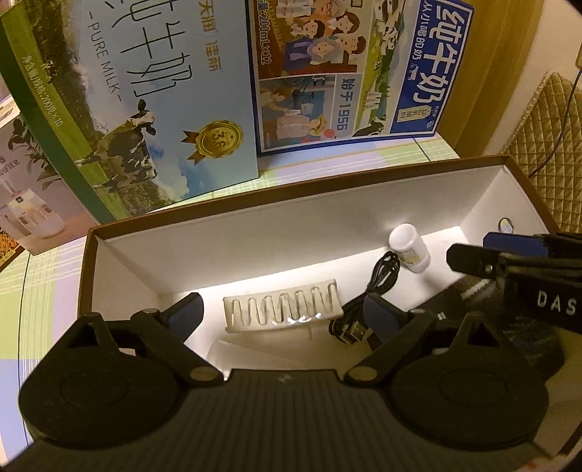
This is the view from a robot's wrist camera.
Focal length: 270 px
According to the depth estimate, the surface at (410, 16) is 0.200 m from the camera.
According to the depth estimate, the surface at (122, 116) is 0.184 m from the camera.
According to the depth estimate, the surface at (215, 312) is 0.229 m from the camera.
